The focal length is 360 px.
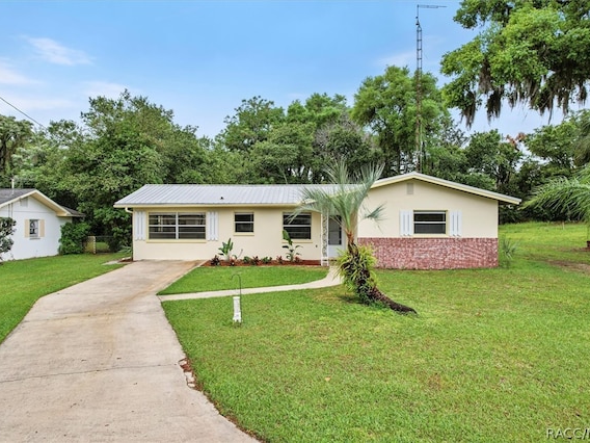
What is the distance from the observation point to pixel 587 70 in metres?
14.0

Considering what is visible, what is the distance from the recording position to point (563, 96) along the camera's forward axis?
15.1 meters

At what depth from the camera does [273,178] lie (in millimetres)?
29395

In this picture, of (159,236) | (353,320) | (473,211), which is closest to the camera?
(353,320)

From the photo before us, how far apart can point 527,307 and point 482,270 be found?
16.4ft

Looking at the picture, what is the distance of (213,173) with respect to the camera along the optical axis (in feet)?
83.7

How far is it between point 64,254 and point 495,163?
33.8m

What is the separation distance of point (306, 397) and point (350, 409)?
449 millimetres

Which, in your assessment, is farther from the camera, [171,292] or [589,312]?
[171,292]

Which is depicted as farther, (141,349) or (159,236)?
(159,236)

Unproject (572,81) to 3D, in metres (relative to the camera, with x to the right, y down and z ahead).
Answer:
(11.44, -5.75, 14.60)

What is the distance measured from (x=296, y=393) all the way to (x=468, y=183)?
27.4m

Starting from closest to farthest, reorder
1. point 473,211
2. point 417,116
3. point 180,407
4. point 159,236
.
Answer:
point 180,407 → point 473,211 → point 159,236 → point 417,116

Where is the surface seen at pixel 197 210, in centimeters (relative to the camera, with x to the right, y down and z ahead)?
(-407, -46, 1492)

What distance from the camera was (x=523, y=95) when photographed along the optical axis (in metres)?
14.6

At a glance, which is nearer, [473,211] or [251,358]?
[251,358]

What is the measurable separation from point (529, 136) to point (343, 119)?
698 inches

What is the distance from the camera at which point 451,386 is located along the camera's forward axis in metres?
3.75

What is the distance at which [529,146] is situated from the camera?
31518 millimetres

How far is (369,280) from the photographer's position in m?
7.35

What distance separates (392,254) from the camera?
1262 centimetres

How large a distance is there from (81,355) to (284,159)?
80.0ft

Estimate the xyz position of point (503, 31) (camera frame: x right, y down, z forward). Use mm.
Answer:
(8038, -7318, 13695)
